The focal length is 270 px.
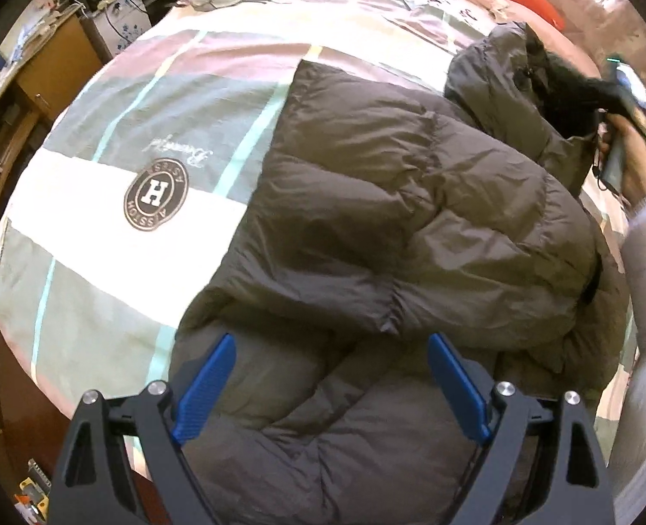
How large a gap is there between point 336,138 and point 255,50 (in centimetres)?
23.4

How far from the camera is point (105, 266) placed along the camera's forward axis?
0.204 m

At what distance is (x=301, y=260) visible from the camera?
0.580 ft

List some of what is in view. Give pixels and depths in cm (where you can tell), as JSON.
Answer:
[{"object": "brown puffer jacket", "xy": [395, 213], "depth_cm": 17.0}, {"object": "wooden desk", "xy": [43, 75]}, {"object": "striped bed cover", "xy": [158, 117], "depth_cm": 23.5}]

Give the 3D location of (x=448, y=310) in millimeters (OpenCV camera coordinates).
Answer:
(82, 31, 158)

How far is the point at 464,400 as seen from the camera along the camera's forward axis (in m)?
0.071

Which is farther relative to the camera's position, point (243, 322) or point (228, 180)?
point (228, 180)

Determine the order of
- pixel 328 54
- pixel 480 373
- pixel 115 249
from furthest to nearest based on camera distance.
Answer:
pixel 328 54 > pixel 115 249 > pixel 480 373

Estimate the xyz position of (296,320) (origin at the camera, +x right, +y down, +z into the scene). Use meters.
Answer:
(-0.019, 0.043, 0.191)

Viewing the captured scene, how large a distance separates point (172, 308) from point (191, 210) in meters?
0.092

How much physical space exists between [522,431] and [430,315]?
0.389 ft

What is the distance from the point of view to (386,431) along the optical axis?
179 mm

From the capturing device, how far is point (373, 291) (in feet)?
0.578

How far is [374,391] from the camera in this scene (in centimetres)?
19.0

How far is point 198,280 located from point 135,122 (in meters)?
0.224

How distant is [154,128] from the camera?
9.15 inches

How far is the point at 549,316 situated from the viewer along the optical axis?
0.433 feet

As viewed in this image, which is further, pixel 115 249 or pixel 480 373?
pixel 115 249
